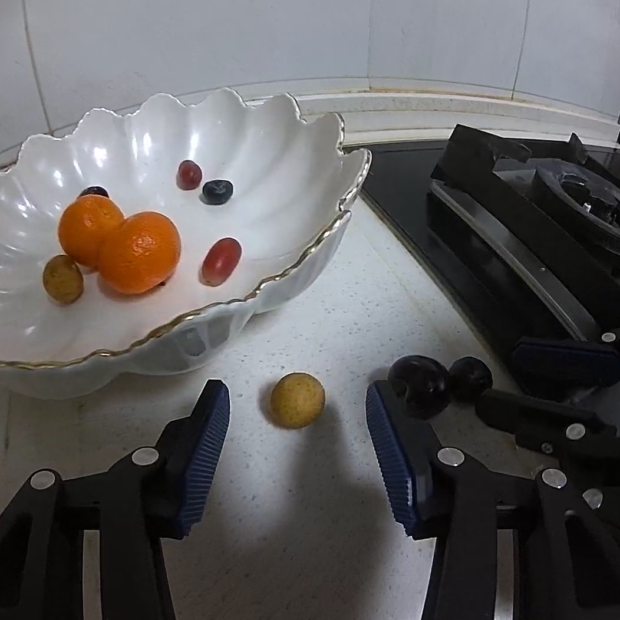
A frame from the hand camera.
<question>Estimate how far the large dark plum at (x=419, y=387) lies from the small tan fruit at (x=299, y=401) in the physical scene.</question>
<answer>It comes to 4.9 cm.</answer>
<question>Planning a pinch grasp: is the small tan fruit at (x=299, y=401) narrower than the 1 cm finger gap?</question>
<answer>No</answer>
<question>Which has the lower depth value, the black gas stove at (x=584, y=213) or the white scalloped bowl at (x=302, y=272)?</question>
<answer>I'd say the white scalloped bowl.</answer>
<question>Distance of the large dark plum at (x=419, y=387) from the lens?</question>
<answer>Close to 13.7 cm.</answer>
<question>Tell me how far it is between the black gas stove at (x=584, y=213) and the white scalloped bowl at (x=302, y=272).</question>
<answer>Looks like 20.0 cm.</answer>
